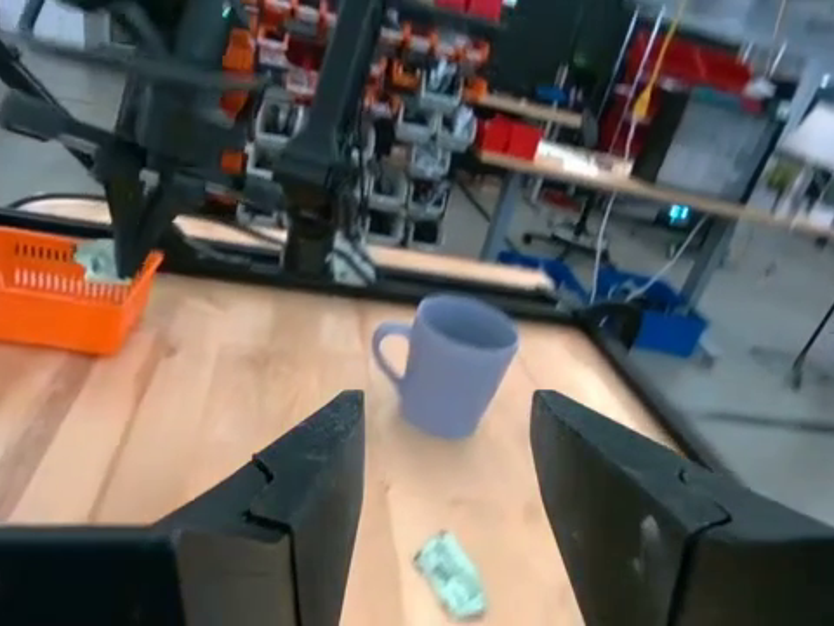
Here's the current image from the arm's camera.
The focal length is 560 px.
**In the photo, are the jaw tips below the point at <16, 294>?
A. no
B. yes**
B

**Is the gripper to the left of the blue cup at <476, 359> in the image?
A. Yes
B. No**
A

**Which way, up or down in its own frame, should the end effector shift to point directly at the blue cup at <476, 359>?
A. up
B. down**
B

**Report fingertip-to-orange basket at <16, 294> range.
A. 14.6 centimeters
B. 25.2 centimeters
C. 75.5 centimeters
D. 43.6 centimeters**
D

